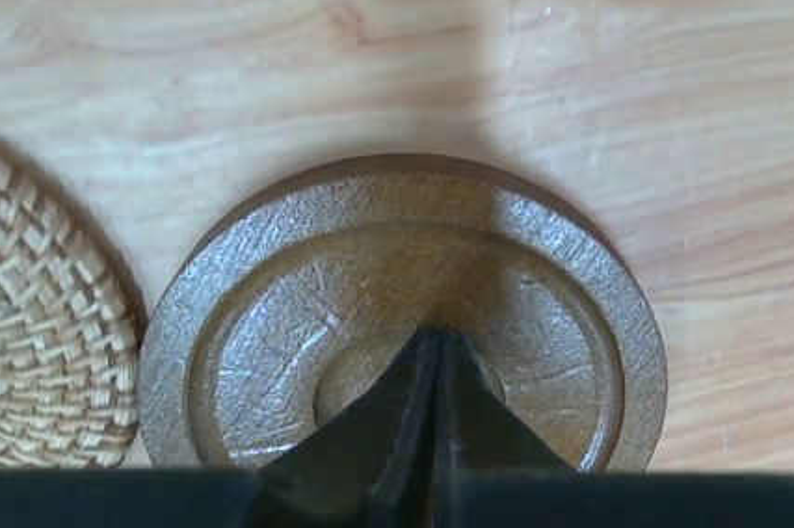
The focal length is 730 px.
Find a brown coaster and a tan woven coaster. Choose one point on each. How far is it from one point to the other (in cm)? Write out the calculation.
Brown coaster: at (300, 296), depth ≈ 14.0 cm
Tan woven coaster: at (6, 316), depth ≈ 14.0 cm
Gap across the image ≈ 5.8 cm
Depth gap = 14.0 - 14.0 = 0.0 cm
Distance = sqrt(gap across the image^2 + depth gap^2) = sqrt(5.8^2 + 0.0^2) = 5.8 cm
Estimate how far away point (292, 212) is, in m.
0.135
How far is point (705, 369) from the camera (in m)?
0.164
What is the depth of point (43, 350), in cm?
14.4
